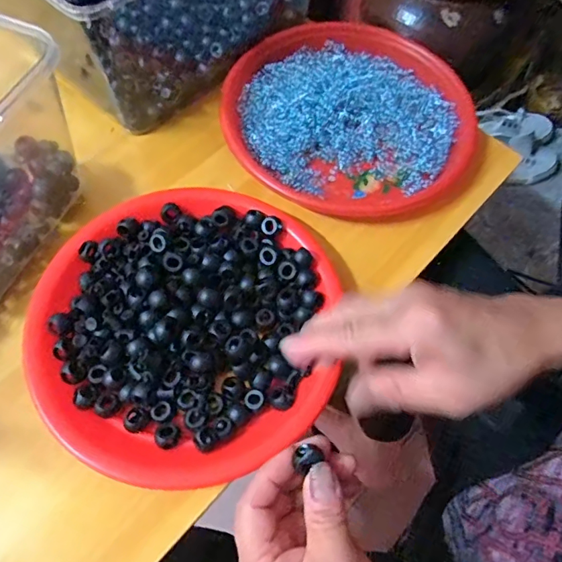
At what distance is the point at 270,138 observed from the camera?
1.472 ft

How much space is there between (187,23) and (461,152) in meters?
0.29

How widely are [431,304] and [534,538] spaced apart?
4.72 inches

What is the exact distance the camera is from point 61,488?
1.081 ft

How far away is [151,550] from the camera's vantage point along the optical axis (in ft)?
1.03

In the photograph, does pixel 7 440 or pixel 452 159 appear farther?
pixel 452 159

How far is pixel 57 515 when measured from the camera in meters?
0.32

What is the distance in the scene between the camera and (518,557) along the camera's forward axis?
0.741ft

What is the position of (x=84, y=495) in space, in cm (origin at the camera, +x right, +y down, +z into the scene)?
(-13.6, 14.8, 32.8)

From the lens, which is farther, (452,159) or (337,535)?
(452,159)

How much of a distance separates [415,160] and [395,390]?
0.887 feet

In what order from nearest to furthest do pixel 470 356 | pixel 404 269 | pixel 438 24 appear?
pixel 470 356, pixel 404 269, pixel 438 24

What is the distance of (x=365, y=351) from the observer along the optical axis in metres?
0.25

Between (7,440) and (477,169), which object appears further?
(477,169)

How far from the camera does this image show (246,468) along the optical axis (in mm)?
312

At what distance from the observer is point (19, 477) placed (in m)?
0.33

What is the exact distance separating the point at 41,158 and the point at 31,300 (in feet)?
0.39

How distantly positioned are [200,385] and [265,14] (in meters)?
0.37

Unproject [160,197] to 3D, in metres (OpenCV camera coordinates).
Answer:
(-0.104, -0.072, 0.407)

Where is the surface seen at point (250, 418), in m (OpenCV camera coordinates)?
(-0.022, 0.099, 0.339)

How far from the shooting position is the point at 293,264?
0.37 m

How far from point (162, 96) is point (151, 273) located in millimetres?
198

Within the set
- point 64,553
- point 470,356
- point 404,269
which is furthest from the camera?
point 404,269
